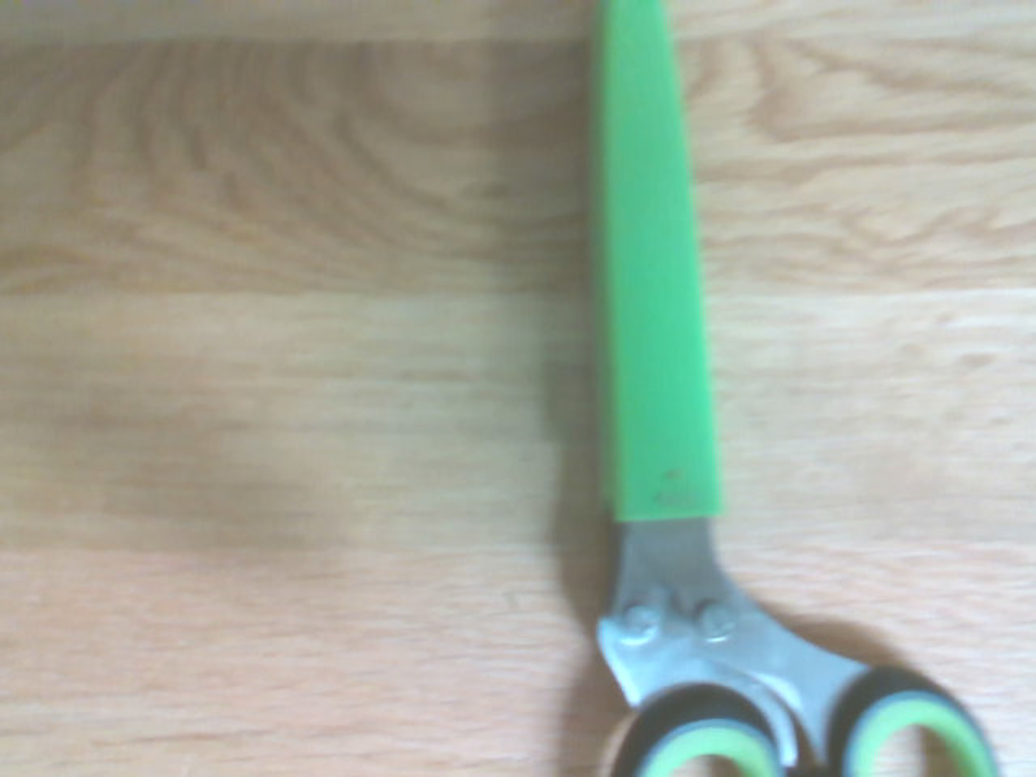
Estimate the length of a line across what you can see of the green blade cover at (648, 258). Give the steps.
Actual span ~ 1.8 cm
Edges: (596, 261), (697, 257)
Span in the image = sqrt((697 - 596)**2 + (261 - 257)**2) = 101 px
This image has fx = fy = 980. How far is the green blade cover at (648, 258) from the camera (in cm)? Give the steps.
Distance from the camera = focal length * actual span / span in the image = 980 * 1.8 / 101 = 17.5 cm
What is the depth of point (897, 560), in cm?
19.2
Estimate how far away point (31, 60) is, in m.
0.19
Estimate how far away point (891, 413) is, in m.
0.19
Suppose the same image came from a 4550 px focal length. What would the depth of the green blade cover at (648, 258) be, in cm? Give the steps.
Distance from the camera = focal length * actual span / span in the image = 4550 * 1.8 / 101 = 81.1 cm
